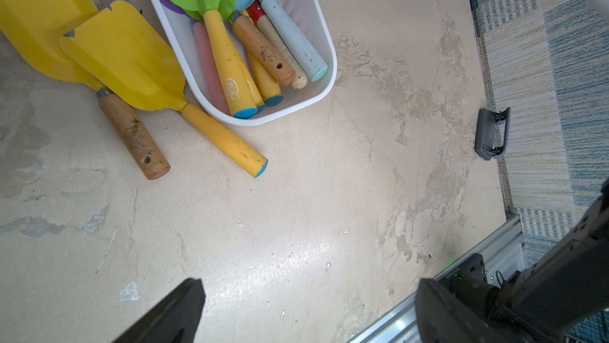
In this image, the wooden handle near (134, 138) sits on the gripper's left.
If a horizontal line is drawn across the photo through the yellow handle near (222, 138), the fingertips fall below it.
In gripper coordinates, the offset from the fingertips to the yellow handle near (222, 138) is 9 cm left, 0 cm up and 16 cm forward.
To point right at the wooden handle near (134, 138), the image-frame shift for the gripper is up.
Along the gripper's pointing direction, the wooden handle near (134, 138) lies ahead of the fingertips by 13 cm.
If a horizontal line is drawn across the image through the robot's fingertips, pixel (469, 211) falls above it.
